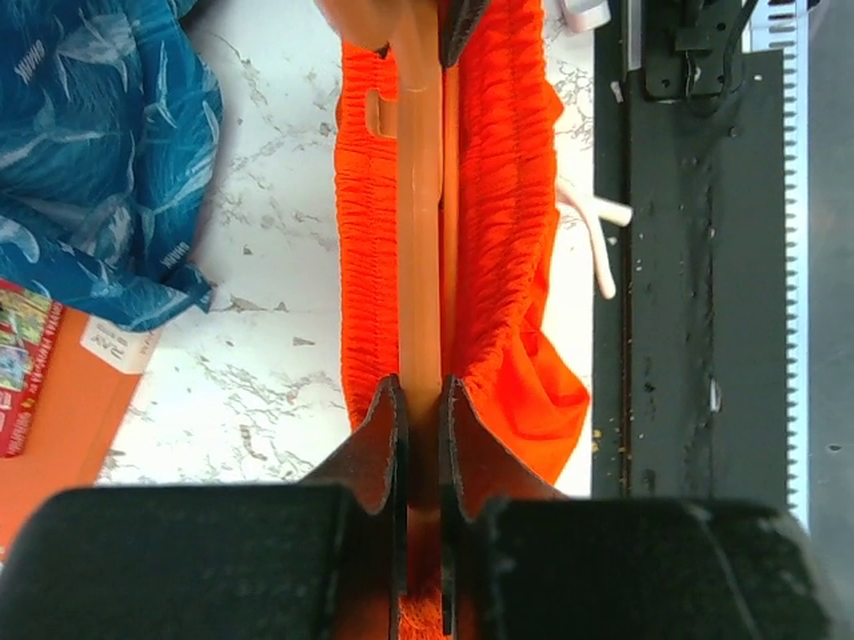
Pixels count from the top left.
the ruched waistband seen at (507, 200) sideways distance from gripper:
right 2.8 cm
TCP to the ruched waistband seen at (507, 200) along tool axis:
7.5 cm
